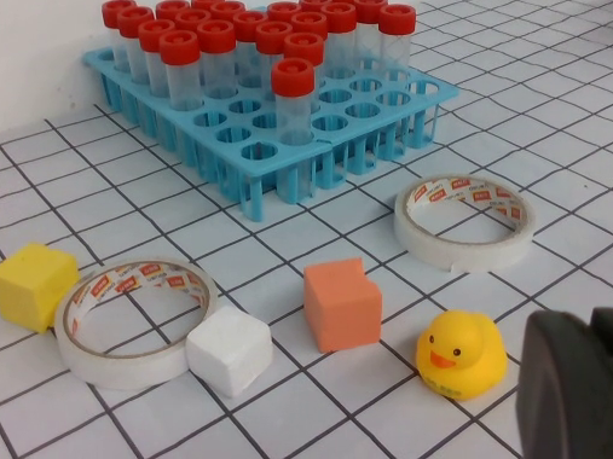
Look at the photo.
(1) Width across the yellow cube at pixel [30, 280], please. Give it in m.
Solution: 0.040 meters
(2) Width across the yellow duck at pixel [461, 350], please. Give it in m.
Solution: 0.047 meters
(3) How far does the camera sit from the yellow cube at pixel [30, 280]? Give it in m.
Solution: 0.423 meters
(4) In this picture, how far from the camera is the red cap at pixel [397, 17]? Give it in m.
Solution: 0.599 meters
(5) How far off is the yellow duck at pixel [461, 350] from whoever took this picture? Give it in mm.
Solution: 372 millimeters
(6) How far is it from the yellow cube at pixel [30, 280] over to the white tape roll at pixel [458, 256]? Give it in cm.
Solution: 26.1 centimeters
